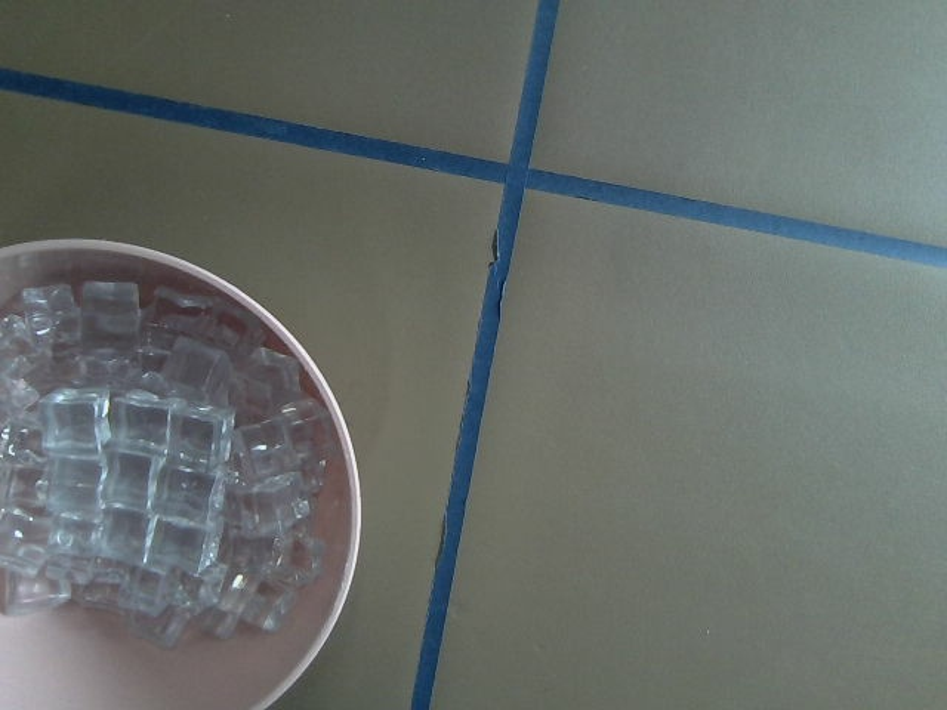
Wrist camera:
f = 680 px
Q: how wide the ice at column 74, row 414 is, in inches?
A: 1.1 inches
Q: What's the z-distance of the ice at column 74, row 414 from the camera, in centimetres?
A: 29.5 centimetres
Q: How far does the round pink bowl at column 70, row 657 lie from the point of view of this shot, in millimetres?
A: 307 millimetres
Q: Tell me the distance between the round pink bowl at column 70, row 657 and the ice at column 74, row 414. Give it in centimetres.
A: 11.1 centimetres
